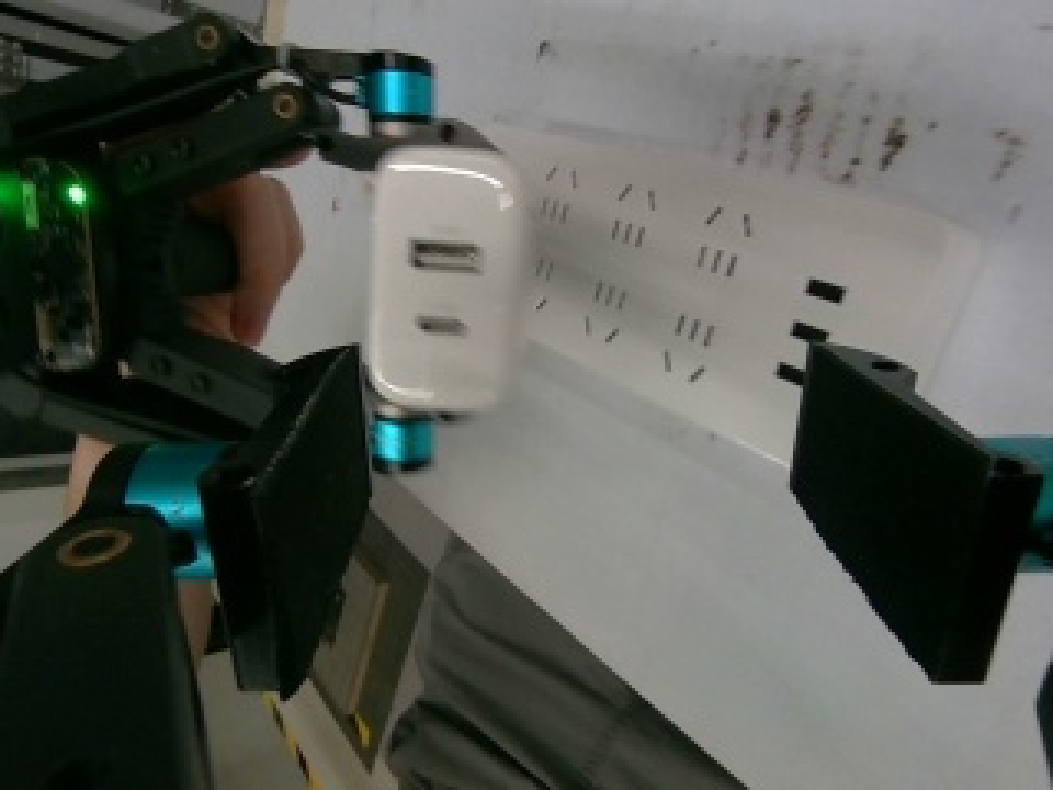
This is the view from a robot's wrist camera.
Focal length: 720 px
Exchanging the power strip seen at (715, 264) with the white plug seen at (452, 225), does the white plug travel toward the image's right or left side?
Right.

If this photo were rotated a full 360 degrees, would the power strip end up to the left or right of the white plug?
Right.

